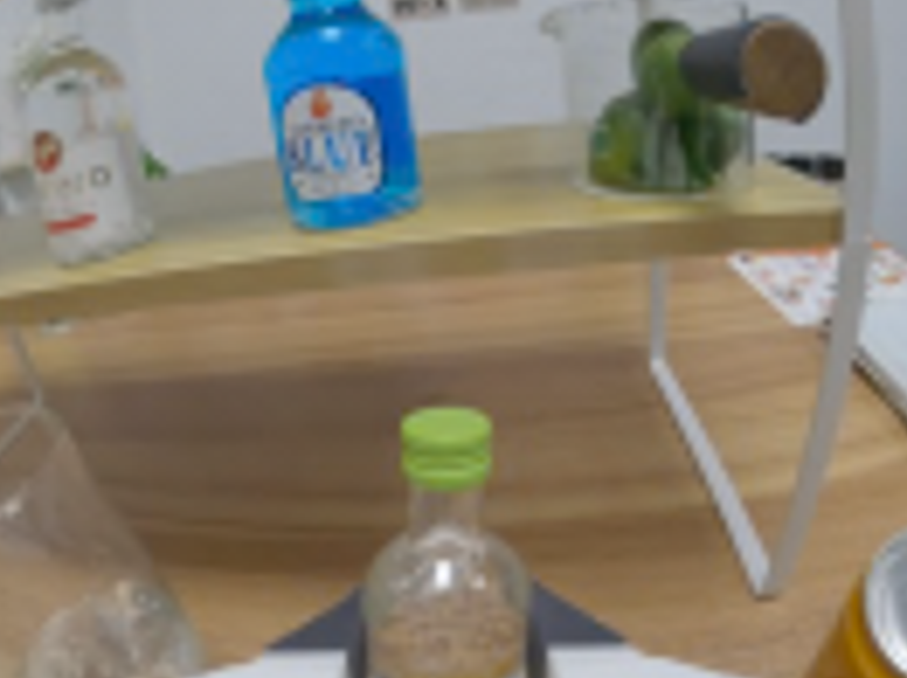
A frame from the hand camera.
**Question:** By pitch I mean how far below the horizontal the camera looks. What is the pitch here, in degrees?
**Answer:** ~27 degrees

